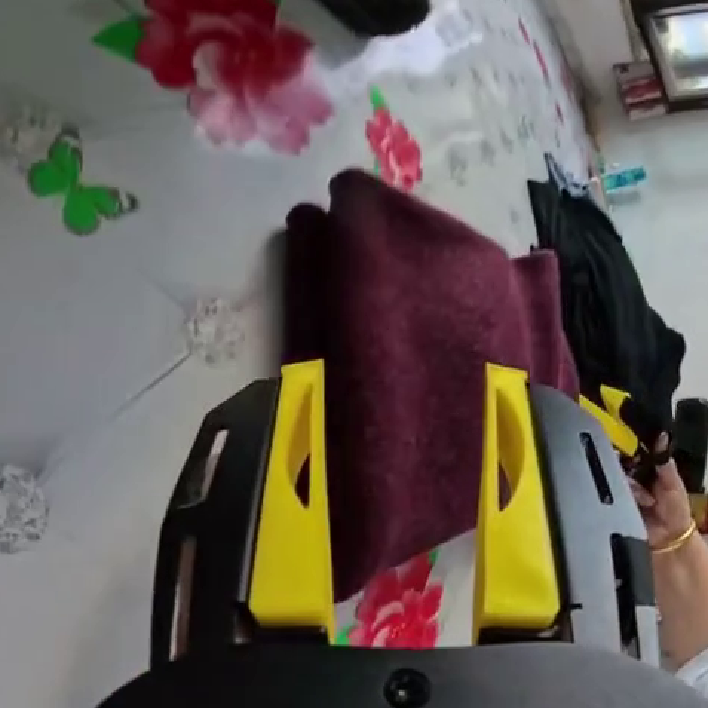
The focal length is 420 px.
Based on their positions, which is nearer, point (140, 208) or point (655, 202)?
point (140, 208)

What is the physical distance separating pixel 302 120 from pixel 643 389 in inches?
33.13

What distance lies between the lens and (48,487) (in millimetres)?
150

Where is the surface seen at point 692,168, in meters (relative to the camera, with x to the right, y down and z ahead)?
(1.756, -1.022, 1.618)

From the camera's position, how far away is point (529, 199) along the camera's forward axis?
2.404ft

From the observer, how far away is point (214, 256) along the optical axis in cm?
22.7

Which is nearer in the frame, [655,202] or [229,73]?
[229,73]

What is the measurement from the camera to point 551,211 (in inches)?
30.31

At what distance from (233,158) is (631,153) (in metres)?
2.457

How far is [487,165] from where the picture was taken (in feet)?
1.885

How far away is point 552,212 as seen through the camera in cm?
77.3

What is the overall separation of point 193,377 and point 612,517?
0.649 ft

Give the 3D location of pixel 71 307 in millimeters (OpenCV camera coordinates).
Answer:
(-128, -21, 167)

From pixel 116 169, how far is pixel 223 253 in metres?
0.076

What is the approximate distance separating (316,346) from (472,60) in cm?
63.0

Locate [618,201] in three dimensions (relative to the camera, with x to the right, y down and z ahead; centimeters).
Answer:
(143.5, -87.1, 192.5)

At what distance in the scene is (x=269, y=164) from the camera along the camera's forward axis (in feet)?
0.861

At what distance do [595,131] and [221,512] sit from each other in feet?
8.701

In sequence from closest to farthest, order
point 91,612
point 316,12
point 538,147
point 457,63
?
point 91,612 → point 316,12 → point 457,63 → point 538,147

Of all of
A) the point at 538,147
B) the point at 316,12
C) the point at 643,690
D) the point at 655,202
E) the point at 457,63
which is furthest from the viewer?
the point at 655,202

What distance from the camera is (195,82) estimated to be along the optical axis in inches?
8.60

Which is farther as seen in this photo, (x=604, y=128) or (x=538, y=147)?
(x=604, y=128)

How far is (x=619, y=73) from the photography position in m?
1.646
